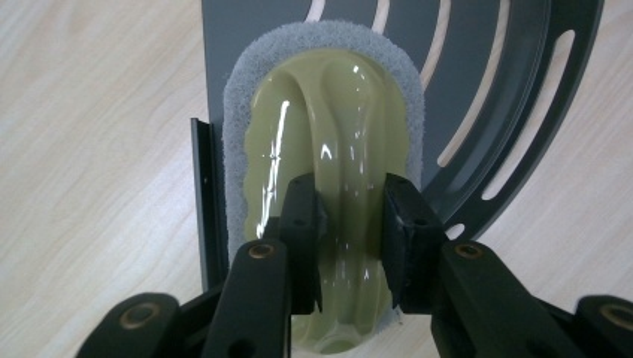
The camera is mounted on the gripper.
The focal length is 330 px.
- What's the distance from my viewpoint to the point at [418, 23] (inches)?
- It's about 8.0 in away.
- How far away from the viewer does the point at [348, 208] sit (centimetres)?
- It's about 9.5 cm away.
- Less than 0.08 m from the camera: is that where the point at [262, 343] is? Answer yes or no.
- Yes
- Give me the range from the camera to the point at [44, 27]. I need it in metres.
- The camera is 0.183 m from the point at [44, 27].
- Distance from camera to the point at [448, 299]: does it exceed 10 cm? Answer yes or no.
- No
